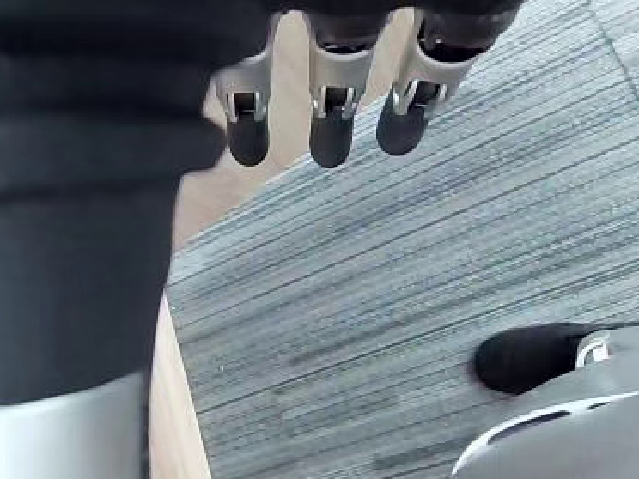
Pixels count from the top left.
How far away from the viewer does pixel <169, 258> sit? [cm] The camera is 6.8 cm from pixel <169, 258>.
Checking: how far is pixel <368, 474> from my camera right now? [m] The depth is 0.573 m.
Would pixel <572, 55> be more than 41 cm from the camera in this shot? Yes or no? Yes
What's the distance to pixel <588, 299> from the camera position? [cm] About 55.7 cm.
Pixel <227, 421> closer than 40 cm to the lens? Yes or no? No
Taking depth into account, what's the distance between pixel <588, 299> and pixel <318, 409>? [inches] 12.1 in or so.
